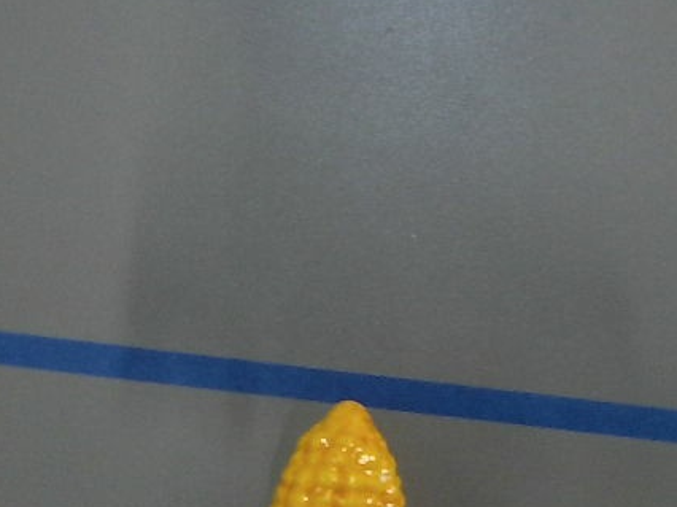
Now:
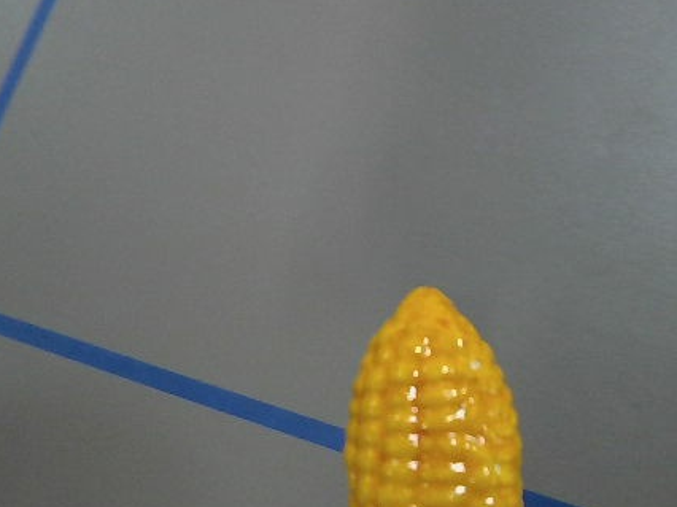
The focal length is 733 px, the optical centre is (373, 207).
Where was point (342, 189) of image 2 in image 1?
out of view
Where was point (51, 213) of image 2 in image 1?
out of view
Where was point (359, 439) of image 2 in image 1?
moved
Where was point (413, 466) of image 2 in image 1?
moved
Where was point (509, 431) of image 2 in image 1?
moved
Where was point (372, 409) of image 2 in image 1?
moved
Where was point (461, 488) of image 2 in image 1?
moved
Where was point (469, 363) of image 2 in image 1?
moved
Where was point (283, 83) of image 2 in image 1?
out of view
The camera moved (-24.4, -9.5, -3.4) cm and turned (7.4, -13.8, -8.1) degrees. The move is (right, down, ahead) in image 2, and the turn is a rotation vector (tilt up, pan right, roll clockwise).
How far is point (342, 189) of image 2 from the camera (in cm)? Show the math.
In image 1: out of view, so can't triangulate
Estimated depth ≈ 36.4 cm
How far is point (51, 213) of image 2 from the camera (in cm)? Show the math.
In image 1: out of view, so can't triangulate
Estimated depth ≈ 38.7 cm
